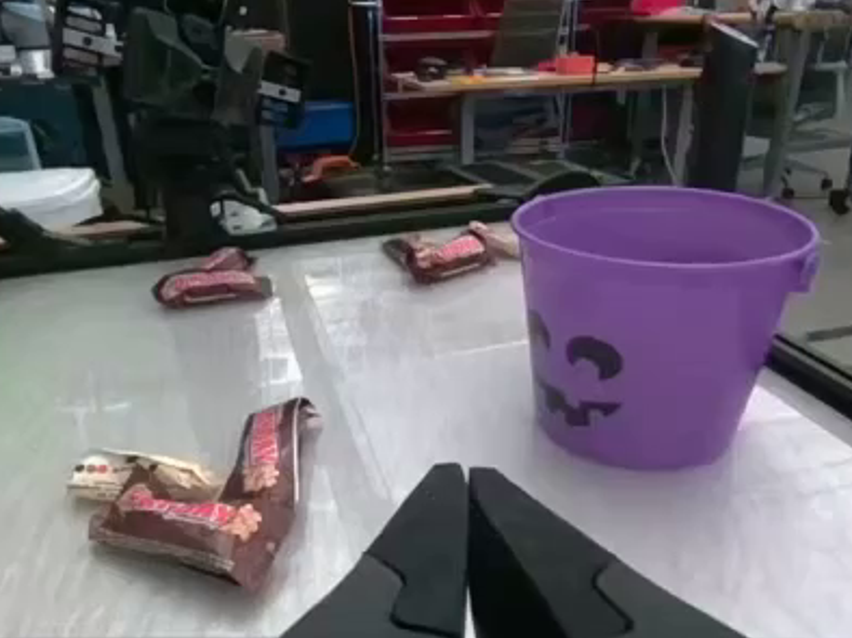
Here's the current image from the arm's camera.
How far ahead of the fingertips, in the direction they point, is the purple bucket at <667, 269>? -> 0.196 metres
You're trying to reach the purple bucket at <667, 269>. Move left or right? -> right
